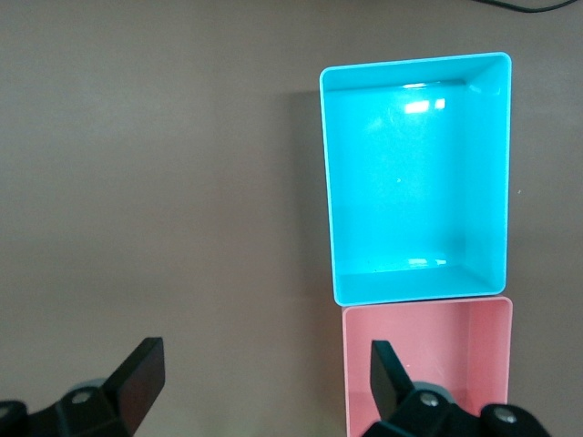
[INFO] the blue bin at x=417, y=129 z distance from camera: 55.3 centimeters
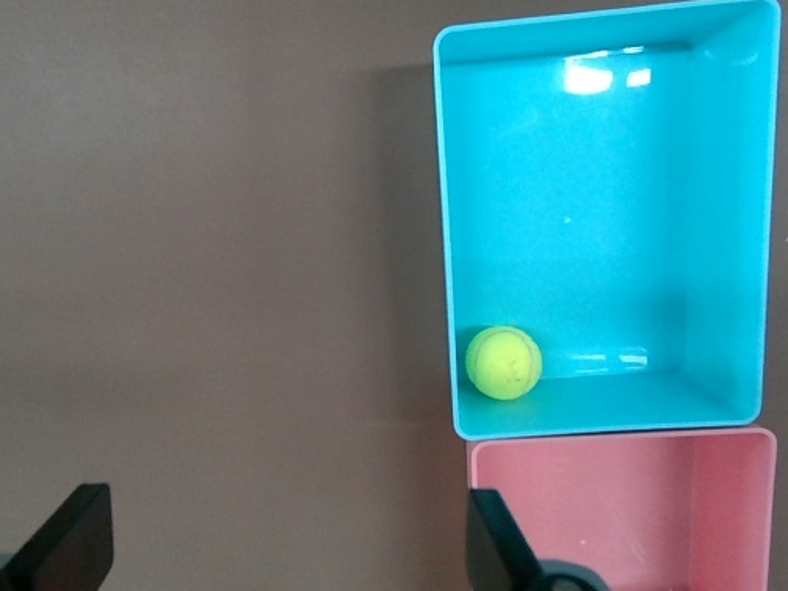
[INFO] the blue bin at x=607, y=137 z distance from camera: 54.0 centimeters
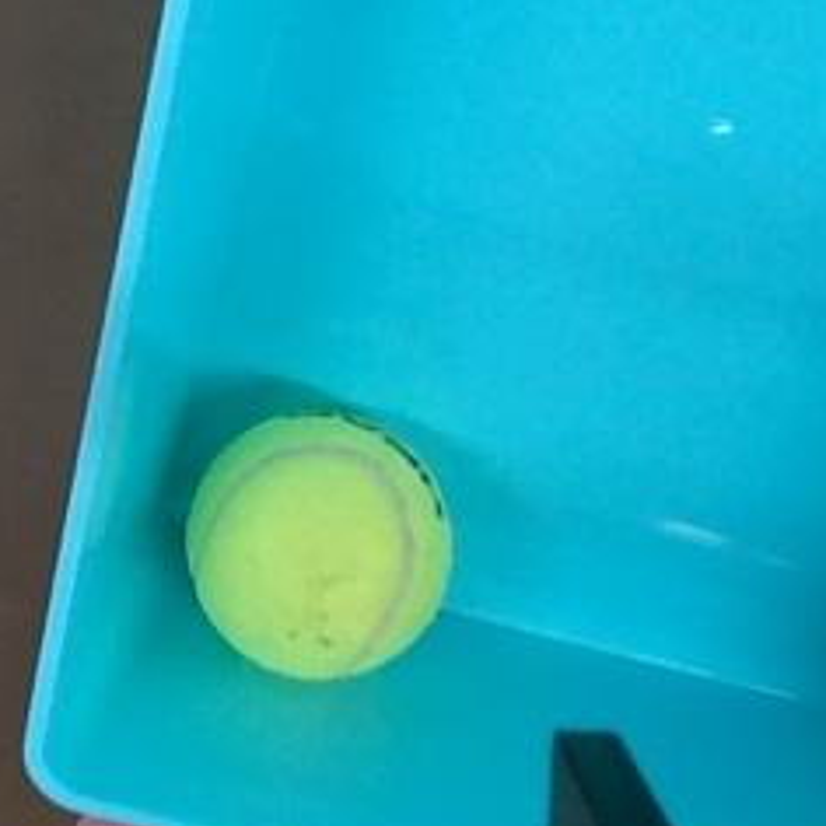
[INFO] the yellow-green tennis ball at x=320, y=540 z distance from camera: 30.9 centimeters
